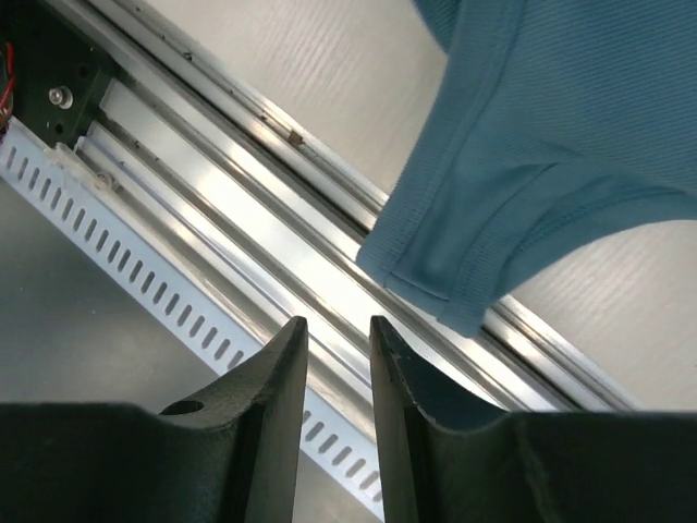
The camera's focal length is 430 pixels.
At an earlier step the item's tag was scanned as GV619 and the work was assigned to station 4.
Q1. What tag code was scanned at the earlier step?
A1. The tag code scanned earlier was GV619.

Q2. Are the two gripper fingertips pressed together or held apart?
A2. The two fingertips are held apart with a gap between them.

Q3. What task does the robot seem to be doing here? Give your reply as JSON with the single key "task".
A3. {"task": "handling a piece of clothing or cloth, possibly to pick it up or fold it"}

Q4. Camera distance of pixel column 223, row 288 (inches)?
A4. About 10.3 inches

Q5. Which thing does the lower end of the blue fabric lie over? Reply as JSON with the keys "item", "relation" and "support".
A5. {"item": "blue fabric", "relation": "lying over", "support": "metal rails"}

